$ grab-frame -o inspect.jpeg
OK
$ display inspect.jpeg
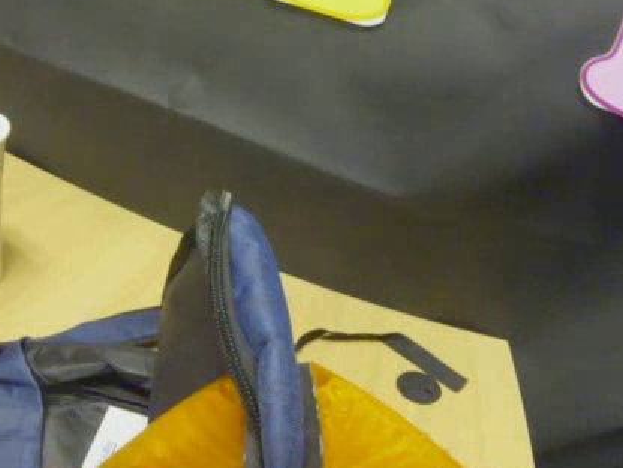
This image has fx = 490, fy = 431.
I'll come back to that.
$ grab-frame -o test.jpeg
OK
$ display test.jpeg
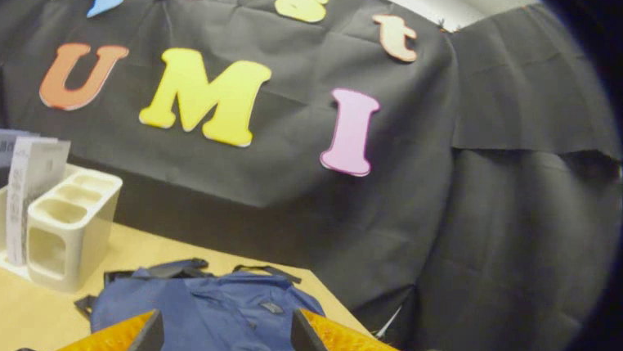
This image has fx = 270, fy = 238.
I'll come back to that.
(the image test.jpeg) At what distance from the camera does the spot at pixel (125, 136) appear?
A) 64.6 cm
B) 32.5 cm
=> A) 64.6 cm
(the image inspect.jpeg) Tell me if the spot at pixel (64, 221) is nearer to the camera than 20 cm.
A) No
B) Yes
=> A) No
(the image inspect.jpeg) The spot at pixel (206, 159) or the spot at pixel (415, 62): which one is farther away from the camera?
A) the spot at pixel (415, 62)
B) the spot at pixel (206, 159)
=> B) the spot at pixel (206, 159)
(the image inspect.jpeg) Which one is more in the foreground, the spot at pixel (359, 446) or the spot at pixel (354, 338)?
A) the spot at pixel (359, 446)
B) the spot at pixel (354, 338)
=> A) the spot at pixel (359, 446)
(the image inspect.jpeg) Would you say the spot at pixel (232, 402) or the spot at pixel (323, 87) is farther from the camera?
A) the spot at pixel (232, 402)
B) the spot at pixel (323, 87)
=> B) the spot at pixel (323, 87)
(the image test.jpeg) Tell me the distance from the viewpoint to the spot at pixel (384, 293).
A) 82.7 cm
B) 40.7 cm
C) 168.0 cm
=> A) 82.7 cm
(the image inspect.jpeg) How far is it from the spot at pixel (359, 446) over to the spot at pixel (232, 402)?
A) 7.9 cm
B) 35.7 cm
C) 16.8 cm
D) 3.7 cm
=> D) 3.7 cm
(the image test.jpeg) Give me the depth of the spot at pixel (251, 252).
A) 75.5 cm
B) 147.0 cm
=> A) 75.5 cm
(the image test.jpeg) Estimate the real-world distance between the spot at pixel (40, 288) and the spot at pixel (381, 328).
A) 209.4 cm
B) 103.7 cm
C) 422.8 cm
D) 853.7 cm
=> B) 103.7 cm
